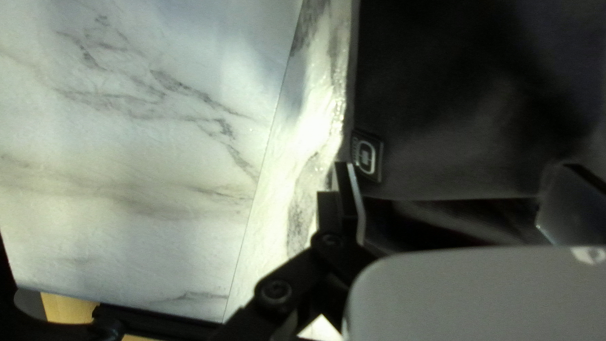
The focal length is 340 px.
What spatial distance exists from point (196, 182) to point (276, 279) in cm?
12.1

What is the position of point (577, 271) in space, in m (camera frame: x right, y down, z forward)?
(0.058, 0.020, 0.072)

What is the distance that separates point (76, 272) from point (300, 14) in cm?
24.0

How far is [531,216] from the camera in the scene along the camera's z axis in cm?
16.4

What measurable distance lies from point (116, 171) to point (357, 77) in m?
0.145

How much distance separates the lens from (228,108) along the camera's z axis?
0.172 meters

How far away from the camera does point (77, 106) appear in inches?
6.80

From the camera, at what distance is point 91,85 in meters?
0.166

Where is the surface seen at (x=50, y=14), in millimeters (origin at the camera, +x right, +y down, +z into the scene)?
(-110, -71, 148)

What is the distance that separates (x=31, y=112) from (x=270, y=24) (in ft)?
0.436

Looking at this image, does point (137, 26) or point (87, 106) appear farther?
point (87, 106)

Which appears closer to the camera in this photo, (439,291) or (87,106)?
(439,291)

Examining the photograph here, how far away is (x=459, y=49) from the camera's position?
0.141m

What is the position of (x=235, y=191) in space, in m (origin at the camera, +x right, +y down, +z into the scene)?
(-0.041, 0.007, 0.203)

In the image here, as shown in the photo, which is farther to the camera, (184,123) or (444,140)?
(184,123)

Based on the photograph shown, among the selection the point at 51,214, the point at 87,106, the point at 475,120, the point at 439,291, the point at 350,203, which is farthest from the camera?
the point at 51,214

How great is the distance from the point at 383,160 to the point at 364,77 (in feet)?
0.129

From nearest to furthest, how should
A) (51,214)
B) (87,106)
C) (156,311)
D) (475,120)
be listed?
(475,120) → (87,106) → (51,214) → (156,311)

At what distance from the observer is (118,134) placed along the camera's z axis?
182 mm

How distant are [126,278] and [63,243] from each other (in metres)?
0.048

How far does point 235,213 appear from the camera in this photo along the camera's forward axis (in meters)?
0.213

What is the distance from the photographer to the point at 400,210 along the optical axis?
175mm

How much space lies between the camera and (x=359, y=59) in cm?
15.1
